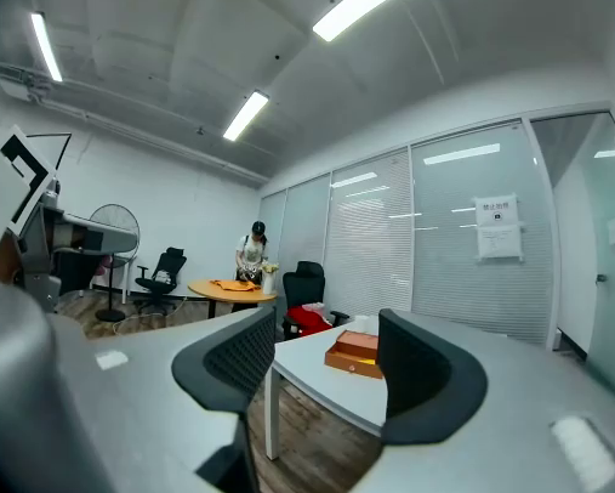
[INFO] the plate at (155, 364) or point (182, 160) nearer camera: not in this picture
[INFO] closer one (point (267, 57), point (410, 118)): point (410, 118)
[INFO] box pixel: (353, 353)
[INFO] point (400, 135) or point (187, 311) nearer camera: point (400, 135)
